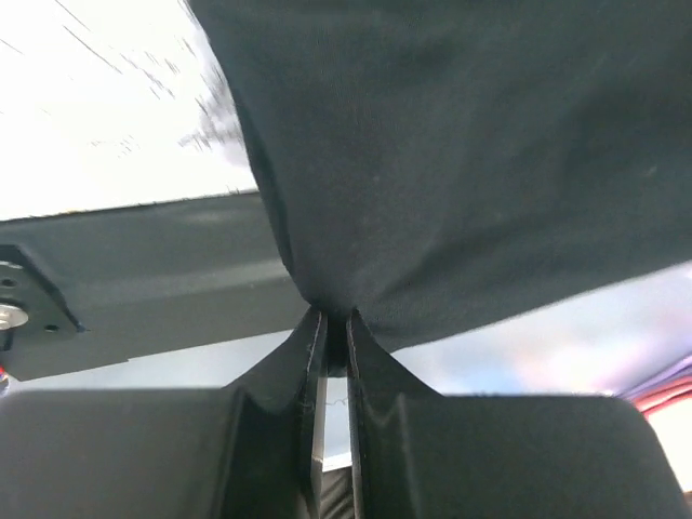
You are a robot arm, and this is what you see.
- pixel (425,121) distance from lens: 170 millimeters.
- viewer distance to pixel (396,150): 177 millimeters.
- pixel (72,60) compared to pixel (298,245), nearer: Pixel (72,60).
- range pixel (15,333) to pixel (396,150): 214 millimeters.
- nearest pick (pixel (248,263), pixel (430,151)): Pixel (430,151).
